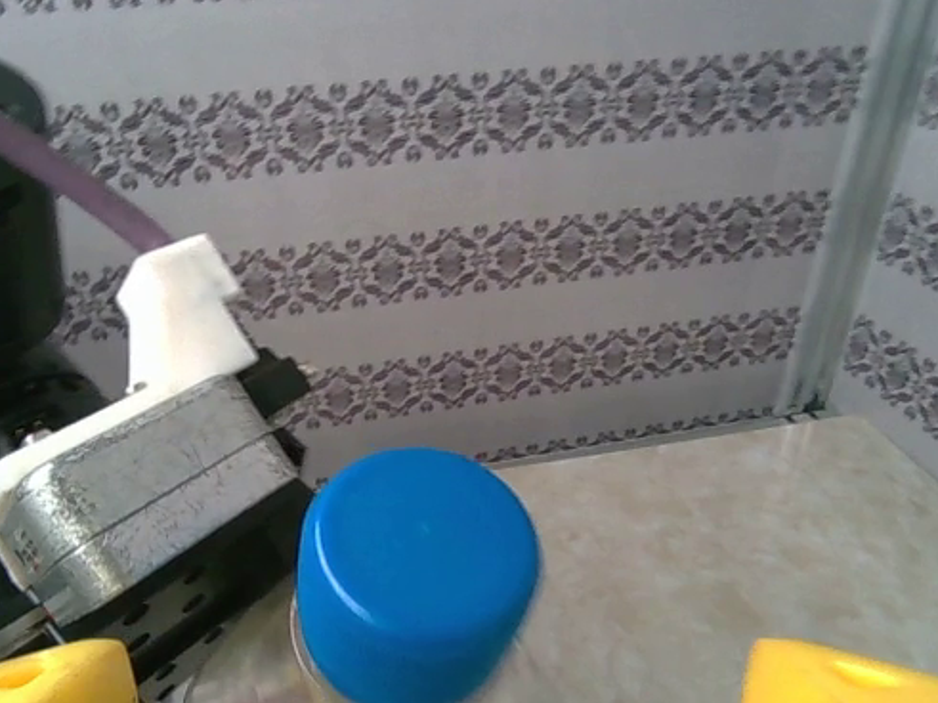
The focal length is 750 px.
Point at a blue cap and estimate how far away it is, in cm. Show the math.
Pixel: (421, 558)
Edges: (298, 559), (527, 605)
Size in pixels = sqrt((527 - 298)**2 + (605 - 559)**2) = 234 px
True size ~ 2.8 cm
Distance from the camera = focal length * true size / size in pixels = 750 * 2.8 / 234 = 9.0 cm
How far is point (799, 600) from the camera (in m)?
0.615
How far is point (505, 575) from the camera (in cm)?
9.1
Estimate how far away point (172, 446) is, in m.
0.129
